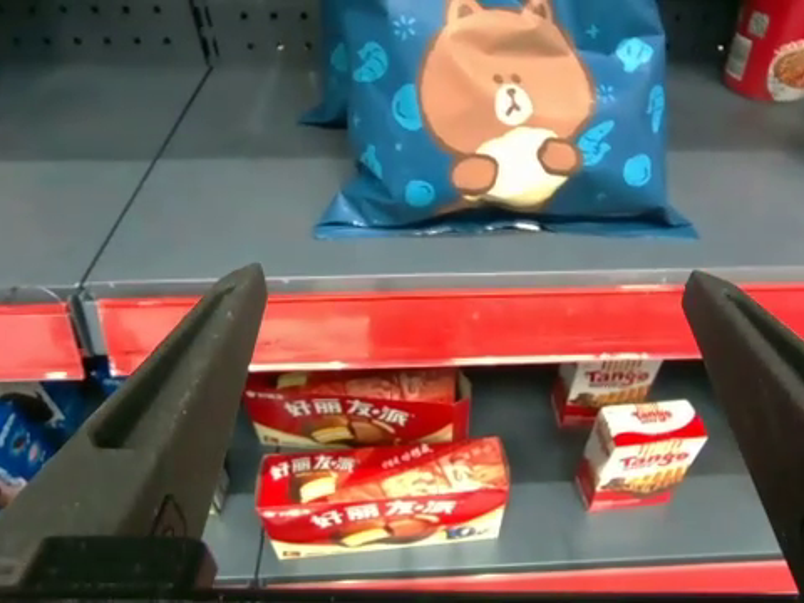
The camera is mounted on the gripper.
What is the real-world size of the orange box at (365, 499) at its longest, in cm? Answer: ~24.3cm.
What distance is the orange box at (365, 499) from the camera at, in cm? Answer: ~53.6cm.
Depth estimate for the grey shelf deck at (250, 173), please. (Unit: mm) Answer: ~357mm.
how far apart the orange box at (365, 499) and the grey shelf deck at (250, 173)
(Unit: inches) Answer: ~13.1in.
